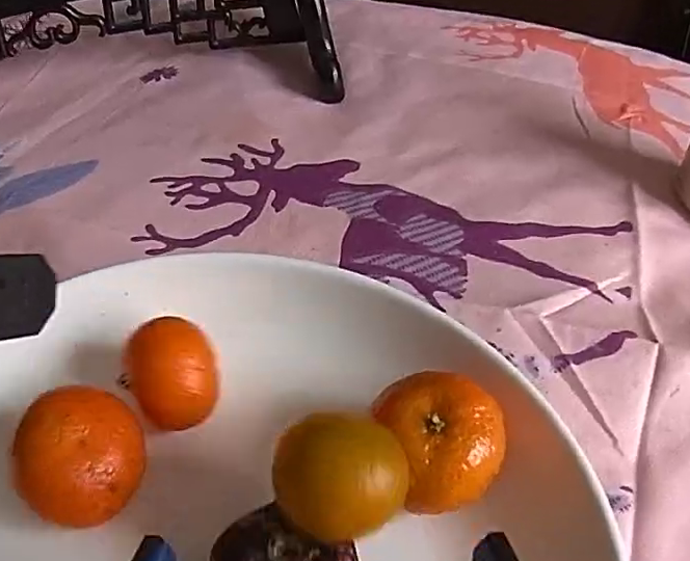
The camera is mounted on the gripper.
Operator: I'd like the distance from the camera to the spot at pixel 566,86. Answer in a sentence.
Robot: The range from the camera to the spot at pixel 566,86 is 42.7 cm.
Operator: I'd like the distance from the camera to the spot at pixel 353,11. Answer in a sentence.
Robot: The range from the camera to the spot at pixel 353,11 is 50.9 cm.
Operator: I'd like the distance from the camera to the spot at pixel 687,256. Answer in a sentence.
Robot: The range from the camera to the spot at pixel 687,256 is 29.8 cm.
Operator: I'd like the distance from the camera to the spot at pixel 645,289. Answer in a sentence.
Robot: The range from the camera to the spot at pixel 645,289 is 27.6 cm.
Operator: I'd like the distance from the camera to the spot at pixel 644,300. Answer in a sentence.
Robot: The range from the camera to the spot at pixel 644,300 is 27.0 cm.
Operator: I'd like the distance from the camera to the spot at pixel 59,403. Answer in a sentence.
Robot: The range from the camera to the spot at pixel 59,403 is 17.5 cm.
